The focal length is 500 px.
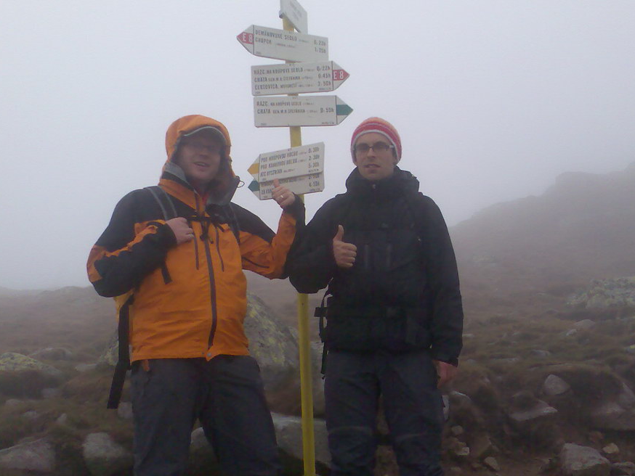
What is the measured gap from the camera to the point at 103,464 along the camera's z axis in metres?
5.65

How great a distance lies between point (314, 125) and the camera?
5.32m

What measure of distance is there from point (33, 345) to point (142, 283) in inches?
658

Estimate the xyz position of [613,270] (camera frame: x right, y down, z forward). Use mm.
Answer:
(19538, 2131, 32361)

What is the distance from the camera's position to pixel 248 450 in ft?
12.8

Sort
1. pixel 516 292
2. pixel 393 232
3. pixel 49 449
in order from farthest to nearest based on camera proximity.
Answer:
pixel 516 292
pixel 49 449
pixel 393 232

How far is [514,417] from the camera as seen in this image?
23.8 ft

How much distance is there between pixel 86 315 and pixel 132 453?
2481 centimetres

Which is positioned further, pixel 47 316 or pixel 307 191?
pixel 47 316

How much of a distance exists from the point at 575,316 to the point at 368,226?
16677 millimetres

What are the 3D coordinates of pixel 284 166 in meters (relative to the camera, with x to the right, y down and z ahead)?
(-0.33, -0.73, 5.06)

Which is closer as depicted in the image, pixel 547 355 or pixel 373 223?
pixel 373 223

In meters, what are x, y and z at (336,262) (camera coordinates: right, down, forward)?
(0.17, 0.22, 4.51)

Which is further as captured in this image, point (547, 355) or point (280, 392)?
point (547, 355)

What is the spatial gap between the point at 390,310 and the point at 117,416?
475 cm

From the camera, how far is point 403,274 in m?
4.37

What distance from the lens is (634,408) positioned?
7.13 metres

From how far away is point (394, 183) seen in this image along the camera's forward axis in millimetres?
4699

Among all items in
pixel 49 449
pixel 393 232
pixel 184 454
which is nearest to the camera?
pixel 184 454

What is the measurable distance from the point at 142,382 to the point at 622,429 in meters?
6.56

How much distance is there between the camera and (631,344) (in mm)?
10778

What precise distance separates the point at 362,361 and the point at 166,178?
94.4 inches

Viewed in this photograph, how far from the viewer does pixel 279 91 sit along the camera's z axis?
530 centimetres
